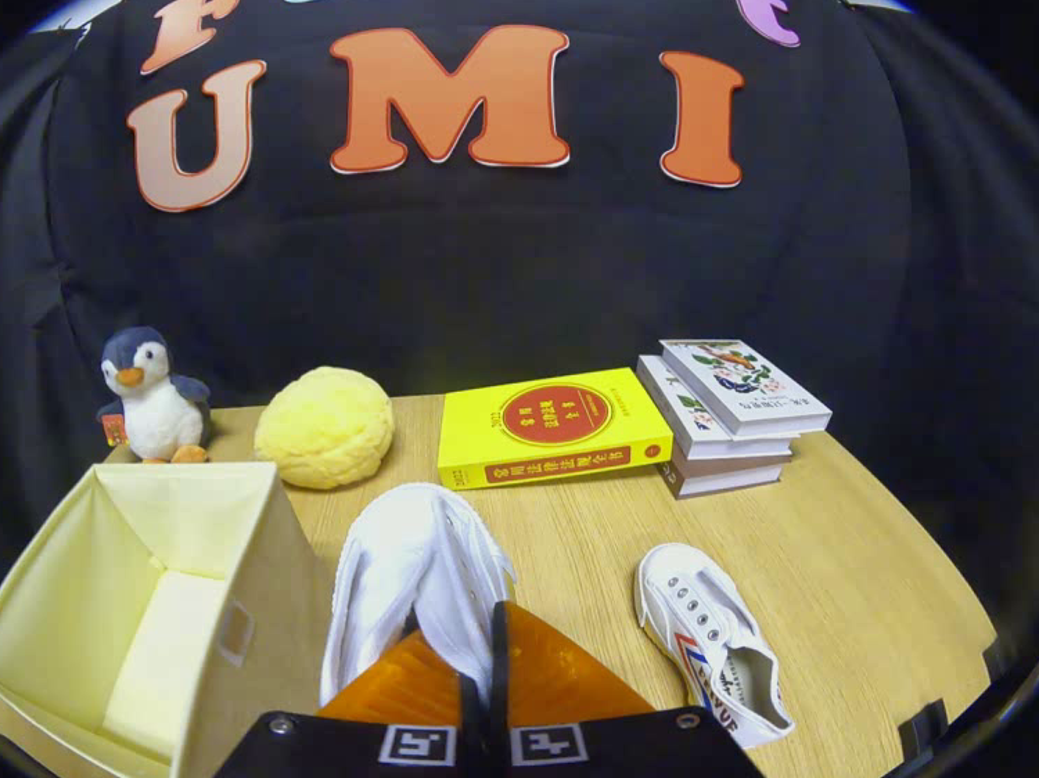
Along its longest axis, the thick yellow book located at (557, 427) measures twenty-six centimetres.
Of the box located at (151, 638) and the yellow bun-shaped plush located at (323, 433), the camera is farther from the yellow bun-shaped plush.
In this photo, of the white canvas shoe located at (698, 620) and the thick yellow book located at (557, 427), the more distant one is the thick yellow book.
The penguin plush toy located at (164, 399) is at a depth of fifty-one centimetres.
